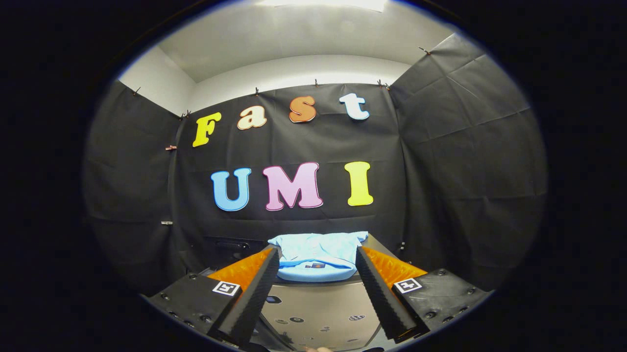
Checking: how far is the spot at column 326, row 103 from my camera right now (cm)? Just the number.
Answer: 102.6
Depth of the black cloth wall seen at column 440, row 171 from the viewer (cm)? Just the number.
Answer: 64.7
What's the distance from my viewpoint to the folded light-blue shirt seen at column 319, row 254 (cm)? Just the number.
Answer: 40.3
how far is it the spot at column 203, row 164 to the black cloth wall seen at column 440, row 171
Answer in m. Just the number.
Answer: 1.562
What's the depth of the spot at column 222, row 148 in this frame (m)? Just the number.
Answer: 1.021
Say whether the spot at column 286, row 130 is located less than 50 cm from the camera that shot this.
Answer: No.
